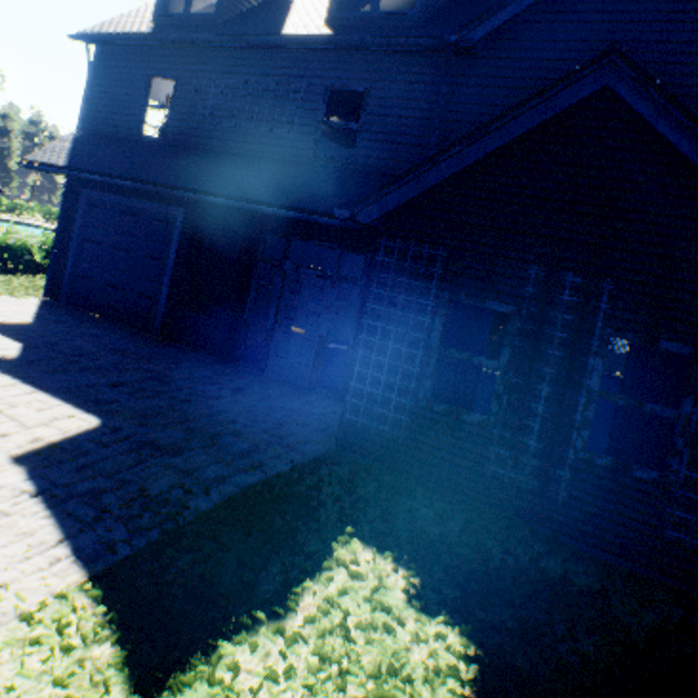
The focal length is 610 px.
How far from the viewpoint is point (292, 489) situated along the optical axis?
7.49 meters

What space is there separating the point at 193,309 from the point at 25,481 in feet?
24.5

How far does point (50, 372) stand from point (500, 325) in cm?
1274

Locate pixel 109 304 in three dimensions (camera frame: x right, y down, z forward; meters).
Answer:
(-5.90, -1.13, 14.54)

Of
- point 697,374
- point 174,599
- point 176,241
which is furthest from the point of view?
point 176,241

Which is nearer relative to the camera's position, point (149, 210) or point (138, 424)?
point (138, 424)

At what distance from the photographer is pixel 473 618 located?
19.1ft

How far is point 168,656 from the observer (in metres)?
4.62

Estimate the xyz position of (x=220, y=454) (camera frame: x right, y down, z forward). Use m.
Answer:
(-1.63, 1.27, 7.78)

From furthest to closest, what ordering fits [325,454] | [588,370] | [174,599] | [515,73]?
[515,73]
[325,454]
[588,370]
[174,599]

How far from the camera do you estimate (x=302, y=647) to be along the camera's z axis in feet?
16.4

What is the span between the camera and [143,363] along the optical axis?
36.8 ft

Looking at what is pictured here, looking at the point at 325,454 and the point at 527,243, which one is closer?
the point at 527,243

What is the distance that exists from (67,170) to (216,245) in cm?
388

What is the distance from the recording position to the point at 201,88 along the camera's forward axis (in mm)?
13050

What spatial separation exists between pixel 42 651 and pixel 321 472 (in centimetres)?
423

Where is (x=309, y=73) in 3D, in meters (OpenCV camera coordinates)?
(-0.81, -5.70, 11.87)

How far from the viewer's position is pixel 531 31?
1009 cm

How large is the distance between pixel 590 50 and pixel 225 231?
304 inches

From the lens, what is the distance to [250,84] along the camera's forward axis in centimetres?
1248

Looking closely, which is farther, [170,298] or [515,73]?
[170,298]

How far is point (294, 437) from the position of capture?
915cm

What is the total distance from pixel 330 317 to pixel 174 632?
25.5ft
